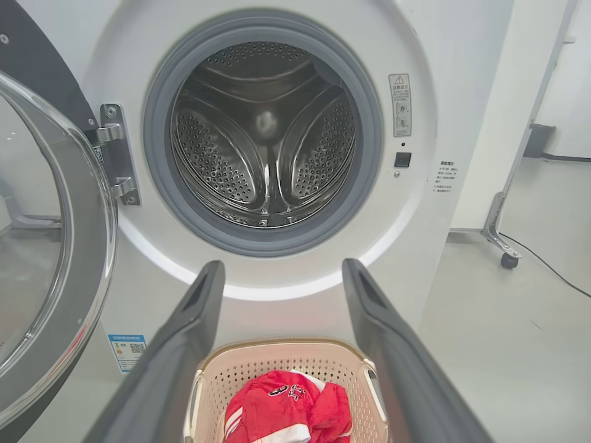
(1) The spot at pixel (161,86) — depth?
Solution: 14.8 in
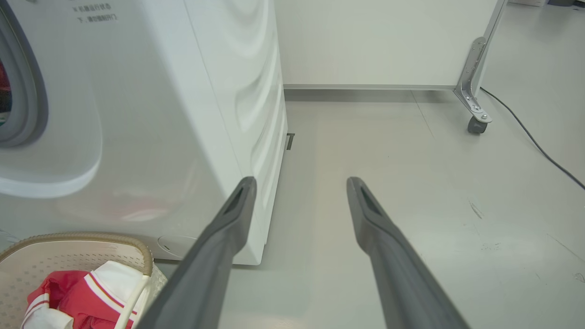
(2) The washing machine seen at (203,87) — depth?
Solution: 9.0 in
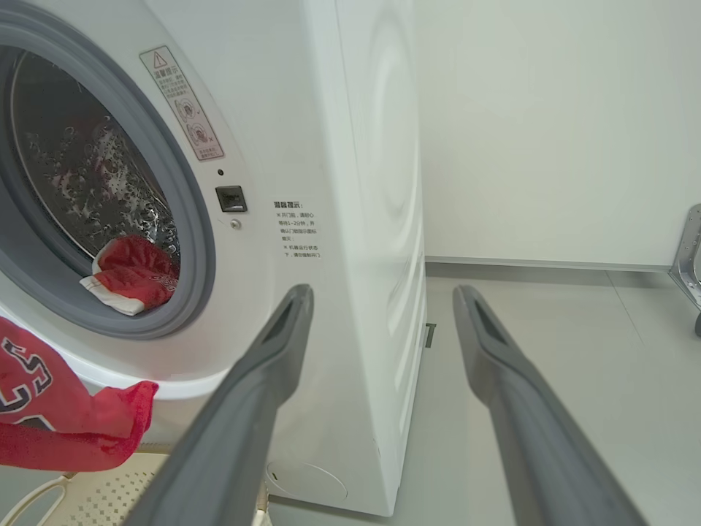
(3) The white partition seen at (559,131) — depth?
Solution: 29.7 in
